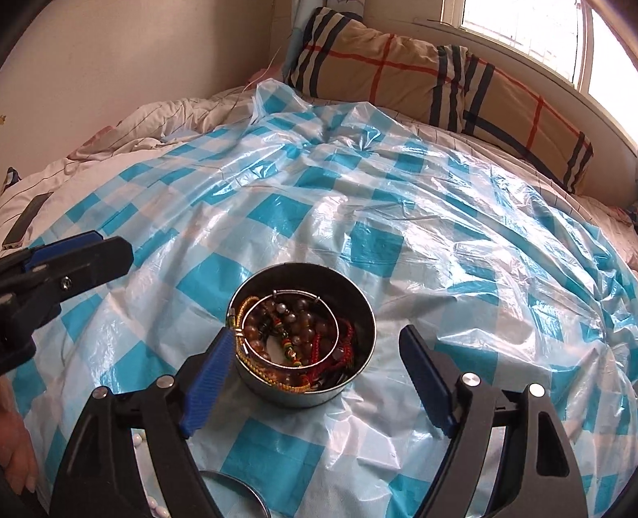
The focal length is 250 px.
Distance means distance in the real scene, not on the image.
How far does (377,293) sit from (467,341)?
0.093 m

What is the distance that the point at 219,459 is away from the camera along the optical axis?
0.364 ft

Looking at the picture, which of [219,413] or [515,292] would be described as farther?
[515,292]

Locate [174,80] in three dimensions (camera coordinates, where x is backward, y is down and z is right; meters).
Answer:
(-0.602, -0.636, -0.506)

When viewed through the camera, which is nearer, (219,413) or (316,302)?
(219,413)

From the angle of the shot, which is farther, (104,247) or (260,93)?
(260,93)

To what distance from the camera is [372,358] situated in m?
0.184

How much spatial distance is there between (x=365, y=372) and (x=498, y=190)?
50.5cm

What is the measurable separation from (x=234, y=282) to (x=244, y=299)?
51 millimetres

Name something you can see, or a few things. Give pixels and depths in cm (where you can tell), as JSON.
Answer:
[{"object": "thin silver bangle", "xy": [337, 331]}, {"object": "round metal tin", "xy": [359, 297], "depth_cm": 17.4}, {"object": "dark phone", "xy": [27, 220]}]

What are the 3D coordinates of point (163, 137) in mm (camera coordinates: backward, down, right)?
(-504, -319, -402)

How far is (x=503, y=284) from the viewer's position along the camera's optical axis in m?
0.210

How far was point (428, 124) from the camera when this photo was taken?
2.170 ft

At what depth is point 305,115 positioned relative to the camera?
0.606 m

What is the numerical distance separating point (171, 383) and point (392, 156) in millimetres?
536

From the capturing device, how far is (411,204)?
298mm

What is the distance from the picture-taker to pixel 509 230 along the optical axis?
31.0 centimetres

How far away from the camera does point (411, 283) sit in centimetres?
22.2
